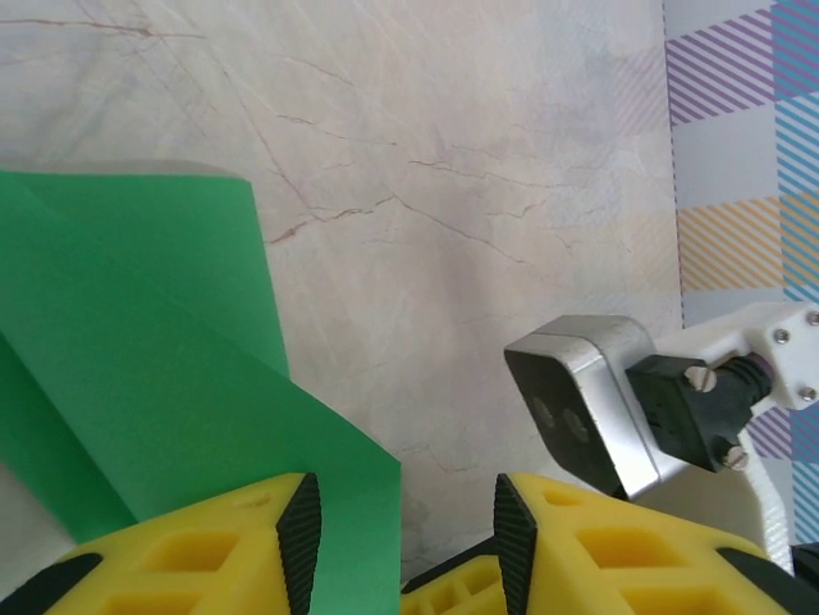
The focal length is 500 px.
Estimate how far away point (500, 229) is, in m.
0.220
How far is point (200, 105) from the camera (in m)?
0.116
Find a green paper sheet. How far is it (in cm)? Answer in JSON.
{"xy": [181, 406], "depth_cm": 8.9}
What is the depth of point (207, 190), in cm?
11.5
